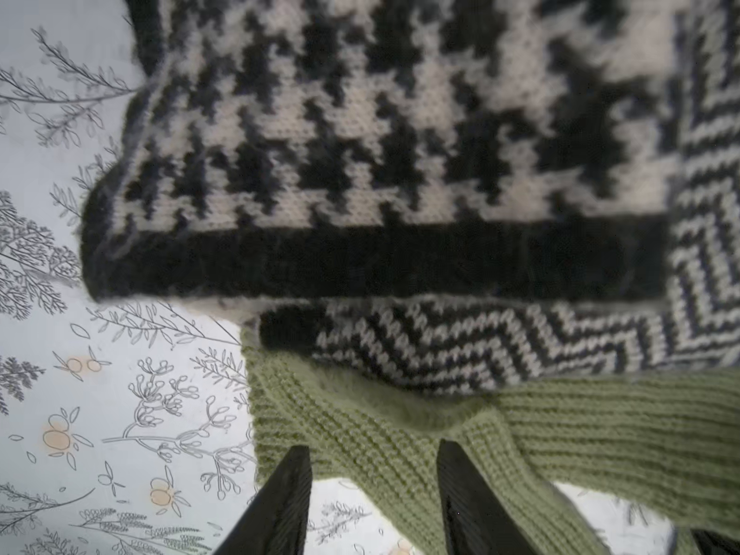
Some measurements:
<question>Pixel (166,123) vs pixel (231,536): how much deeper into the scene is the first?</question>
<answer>The gap is 0.035 metres.</answer>
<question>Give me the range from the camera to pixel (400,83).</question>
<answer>0.070 metres, roughly.</answer>
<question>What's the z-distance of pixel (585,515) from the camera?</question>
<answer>Its depth is about 0.180 metres.</answer>
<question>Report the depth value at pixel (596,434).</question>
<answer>Approximately 0.153 metres.</answer>
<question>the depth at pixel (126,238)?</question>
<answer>Close to 0.088 metres.</answer>
